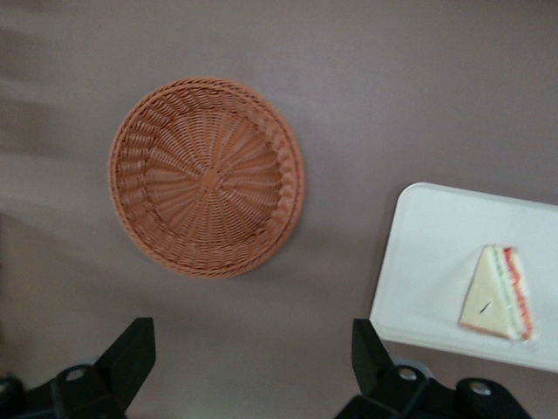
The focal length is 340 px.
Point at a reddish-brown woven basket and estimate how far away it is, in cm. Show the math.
Pixel: (206, 176)
Opposite edges: (206, 78), (206, 277)
Size in pixels = 277 − 78 = 199 px
True size ≈ 28.8 cm
Depth = focal length × true size / size in pixels = 340 × 28.8 / 199 = 49.2 cm
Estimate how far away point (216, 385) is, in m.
0.612
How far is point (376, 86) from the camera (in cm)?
50.8
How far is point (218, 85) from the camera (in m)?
0.466
